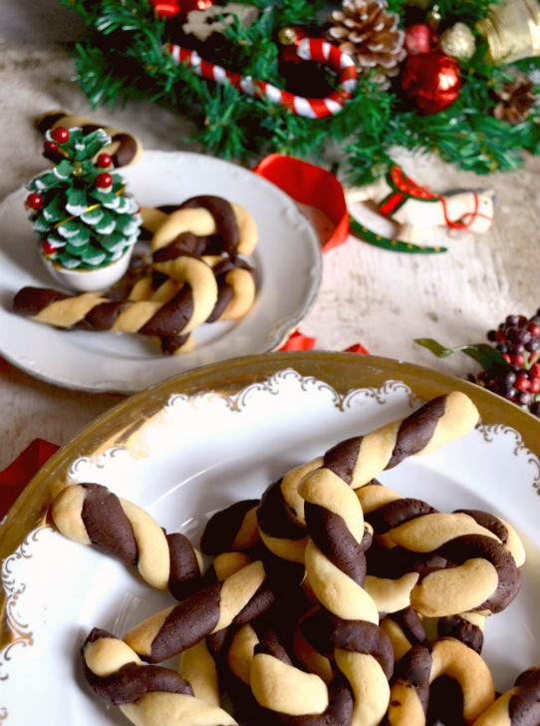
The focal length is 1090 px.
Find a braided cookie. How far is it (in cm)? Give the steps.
Position in the image: (347, 591)
Opposite edges: (319, 470), (375, 725)
Apparent size = √((375 - 319)² + (725 - 470)²) = 261 px
Real size ≈ 9.1 cm
Depth = focal length × real size / apparent size = 1090 × 9.1 / 261 = 38.0 cm
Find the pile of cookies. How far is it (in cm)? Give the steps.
Position in the image: (168, 281)
Opposite edges: (37, 321), (256, 241)
Apparent size = √((256 - 37)² + (321 - 241)²) = 233 px
Real size ≈ 10.6 cm
Depth = focal length × real size / apparent size = 1090 × 10.6 / 233 = 49.6 cm
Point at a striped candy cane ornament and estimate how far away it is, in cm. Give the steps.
Position in the image: (274, 92)
Opposite edges: (164, 48), (356, 84)
Apparent size = √((356 - 164)² + (84 - 48)²) = 195 px
Real size ≈ 9.7 cm
Depth = focal length × real size / apparent size = 1090 × 9.7 / 195 = 54.2 cm
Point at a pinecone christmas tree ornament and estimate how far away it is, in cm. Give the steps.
Position in the image: (82, 210)
Opposite edges: (70, 129), (94, 288)
Apparent size = √((94 - 70)² + (288 - 129)²) = 161 px
Real size ≈ 7.0 cm
Depth = focal length × real size / apparent size = 1090 × 7.0 / 161 = 47.4 cm
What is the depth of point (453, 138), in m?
0.576
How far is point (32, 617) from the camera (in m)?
0.385
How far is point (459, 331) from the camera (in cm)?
53.1
